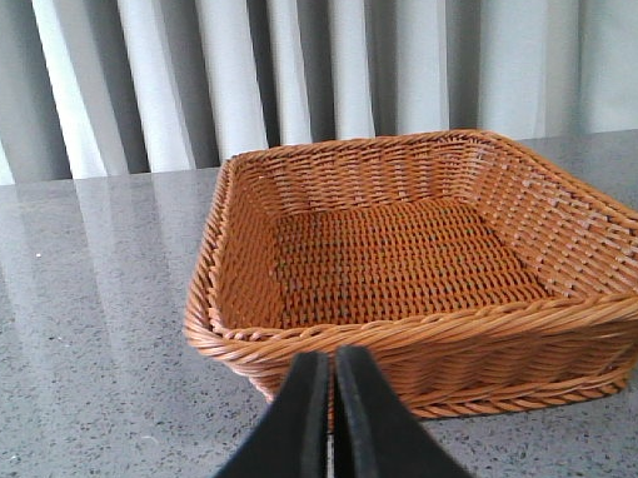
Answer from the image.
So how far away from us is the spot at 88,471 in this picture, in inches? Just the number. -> 11.1
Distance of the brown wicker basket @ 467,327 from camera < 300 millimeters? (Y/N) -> Y
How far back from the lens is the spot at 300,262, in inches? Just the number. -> 17.6
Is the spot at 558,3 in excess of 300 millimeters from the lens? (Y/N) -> Y
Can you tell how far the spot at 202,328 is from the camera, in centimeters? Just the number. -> 25.4
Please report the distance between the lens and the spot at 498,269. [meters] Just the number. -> 0.407
